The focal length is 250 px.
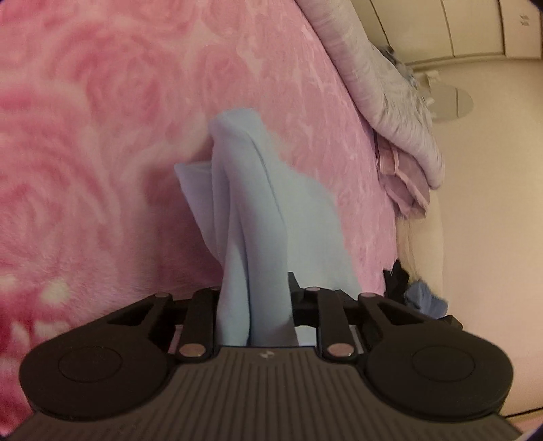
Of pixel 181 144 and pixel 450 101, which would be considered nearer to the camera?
pixel 181 144

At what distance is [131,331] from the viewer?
0.063 metres

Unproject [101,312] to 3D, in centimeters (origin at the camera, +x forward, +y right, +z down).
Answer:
(11.2, -9.2, 5.3)

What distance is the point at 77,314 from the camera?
0.327ft

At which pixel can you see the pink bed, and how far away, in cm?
(102, 136), 12.5 cm

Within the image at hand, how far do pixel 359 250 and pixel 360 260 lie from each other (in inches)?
1.02

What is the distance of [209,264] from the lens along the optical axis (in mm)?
187

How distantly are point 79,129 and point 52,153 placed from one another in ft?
0.075

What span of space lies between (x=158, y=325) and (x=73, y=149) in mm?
109

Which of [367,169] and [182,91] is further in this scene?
[367,169]

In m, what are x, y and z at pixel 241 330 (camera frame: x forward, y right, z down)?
(0.086, -0.009, 0.041)

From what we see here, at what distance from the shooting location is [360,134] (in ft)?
2.497

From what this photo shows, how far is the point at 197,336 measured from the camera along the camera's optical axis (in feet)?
0.222

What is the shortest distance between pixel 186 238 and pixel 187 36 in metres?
0.194

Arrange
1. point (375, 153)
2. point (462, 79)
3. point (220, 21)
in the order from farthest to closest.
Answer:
point (462, 79) → point (375, 153) → point (220, 21)

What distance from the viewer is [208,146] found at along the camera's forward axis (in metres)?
0.204

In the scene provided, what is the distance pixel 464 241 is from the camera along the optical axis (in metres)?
1.203

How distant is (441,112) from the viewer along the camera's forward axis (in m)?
1.457
